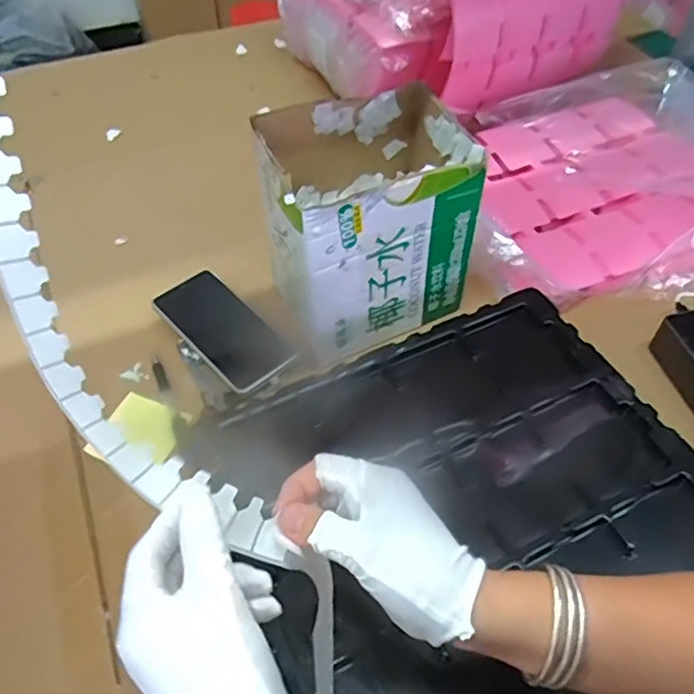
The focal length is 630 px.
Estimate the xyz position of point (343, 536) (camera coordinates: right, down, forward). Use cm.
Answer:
(-0.2, 10.5, 34.5)

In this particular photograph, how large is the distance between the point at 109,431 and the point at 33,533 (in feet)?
0.884

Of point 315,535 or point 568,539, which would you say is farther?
point 568,539

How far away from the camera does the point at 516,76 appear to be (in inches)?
34.98

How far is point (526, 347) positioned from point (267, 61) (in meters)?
0.735

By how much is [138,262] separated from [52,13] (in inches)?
72.12

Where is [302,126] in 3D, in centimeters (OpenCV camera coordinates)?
(-4.2, -21.1, 59.8)

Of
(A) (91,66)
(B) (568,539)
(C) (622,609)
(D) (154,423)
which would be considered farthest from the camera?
(A) (91,66)

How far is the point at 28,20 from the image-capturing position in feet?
7.034

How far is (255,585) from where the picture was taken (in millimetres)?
331

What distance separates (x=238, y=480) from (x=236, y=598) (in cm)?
24.2

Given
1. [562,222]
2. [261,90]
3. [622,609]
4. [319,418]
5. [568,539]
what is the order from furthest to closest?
[261,90] > [562,222] > [319,418] > [568,539] > [622,609]

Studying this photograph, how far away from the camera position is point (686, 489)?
50.0cm

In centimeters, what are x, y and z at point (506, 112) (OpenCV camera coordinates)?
(22.6, -33.1, 88.4)

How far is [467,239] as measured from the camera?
0.624 metres

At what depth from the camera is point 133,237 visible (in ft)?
2.724

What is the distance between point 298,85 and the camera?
3.287ft

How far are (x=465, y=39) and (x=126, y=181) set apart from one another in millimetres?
505

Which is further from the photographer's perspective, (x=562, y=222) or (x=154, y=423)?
(x=562, y=222)

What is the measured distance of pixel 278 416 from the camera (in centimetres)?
54.4

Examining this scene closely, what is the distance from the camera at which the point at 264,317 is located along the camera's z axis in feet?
2.276

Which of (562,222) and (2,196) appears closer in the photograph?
(2,196)

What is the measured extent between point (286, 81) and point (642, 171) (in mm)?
558
